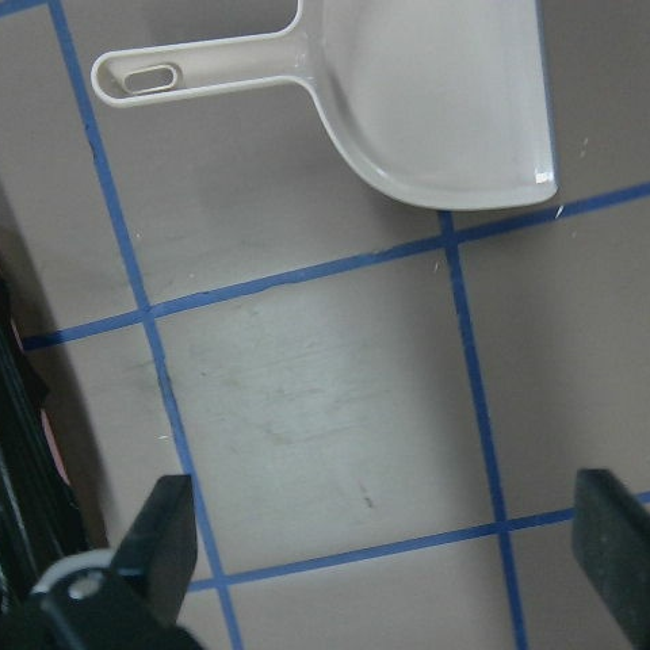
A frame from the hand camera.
The gap from the gripper tips to the dustpan handle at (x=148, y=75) is around 310 millimetres.
